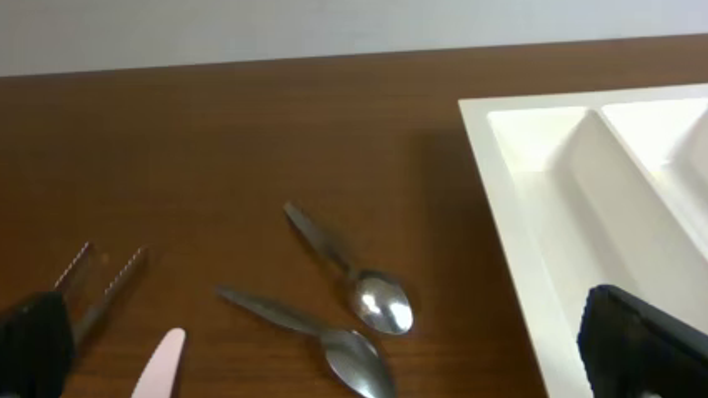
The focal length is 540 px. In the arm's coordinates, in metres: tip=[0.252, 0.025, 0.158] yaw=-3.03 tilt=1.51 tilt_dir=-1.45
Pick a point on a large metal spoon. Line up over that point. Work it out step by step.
Large metal spoon: pixel (378, 298)
Spot straight below the gripper: below the image
Offset right in the image: about 0.012 m
Offset up in the image: about 0.145 m
Image right, in the arm's axes = (cos(yaw), sin(yaw)) = (cos(-3.03), sin(-3.03)) = (-0.994, -0.111)
Image up, in the arm's axes = (-sin(yaw), cos(yaw)) = (0.111, -0.994)
Move = offset right * image right + offset up * image up = 0.012 * (-0.994, -0.111) + 0.145 * (0.111, -0.994) = (0.004, -0.145) m
Goal = tip + move = (0.252, 0.025) + (0.004, -0.145) = (0.256, -0.120) m
Distance to move = sqrt(0.004^2 + (-0.145)^2) = 0.145 m
Lined up before moving (within 0.02 m)? 0.145 >= 0.02, so no
